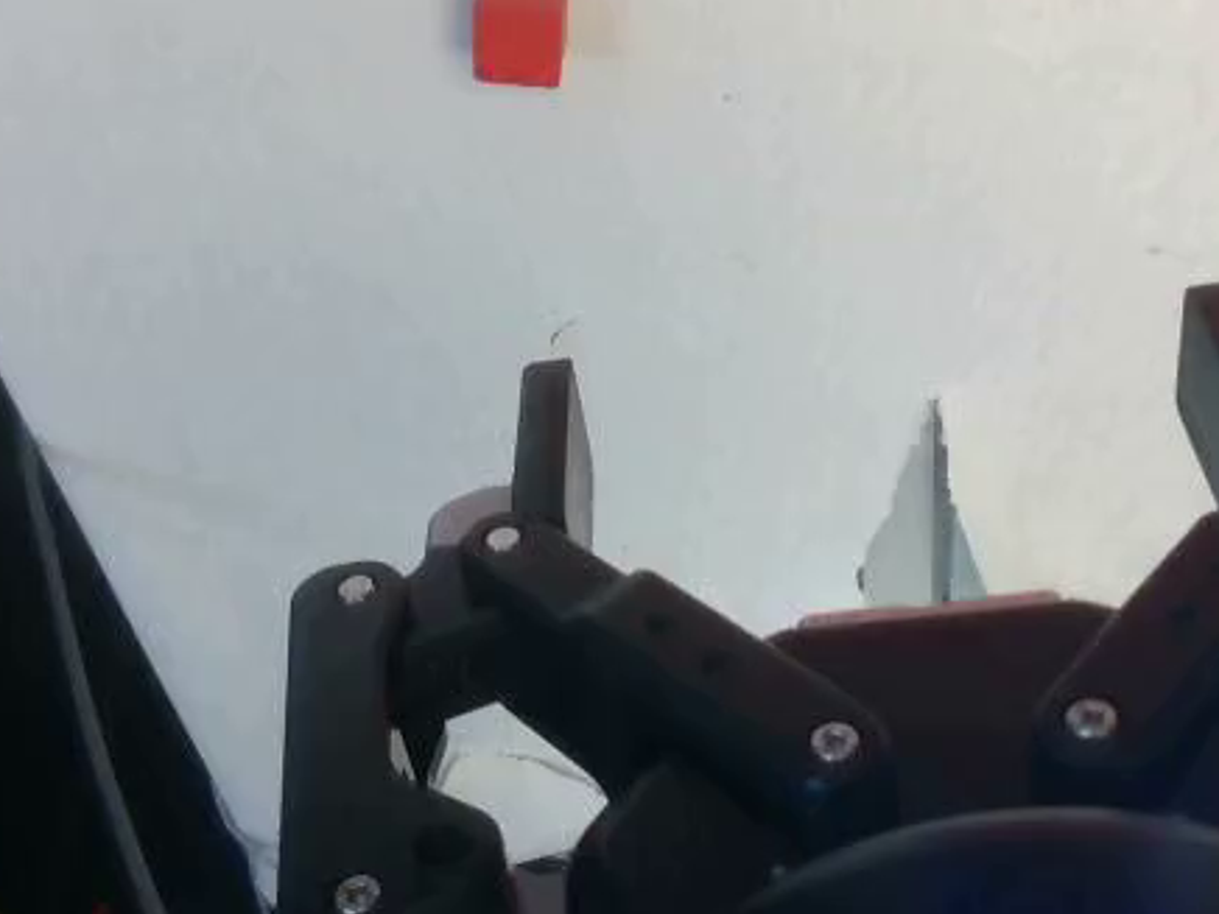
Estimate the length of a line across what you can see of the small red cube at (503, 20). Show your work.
True size ~ 3.1 cm
Edge pixels: (468, 18), (566, 24)
Apparent size = sqrt((566 - 468)**2 + (24 - 18)**2) = 98 px
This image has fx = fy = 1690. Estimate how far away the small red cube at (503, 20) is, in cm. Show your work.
Distance = focal length * true size / apparent size = 1690 * 3.1 / 98 = 53.5 cm
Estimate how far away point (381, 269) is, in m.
0.644
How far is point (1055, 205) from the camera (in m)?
0.616
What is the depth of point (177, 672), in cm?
82.9
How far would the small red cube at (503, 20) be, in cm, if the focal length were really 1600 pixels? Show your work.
Distance = focal length * true size / apparent size = 1600 * 3.1 / 98 = 50.6 cm
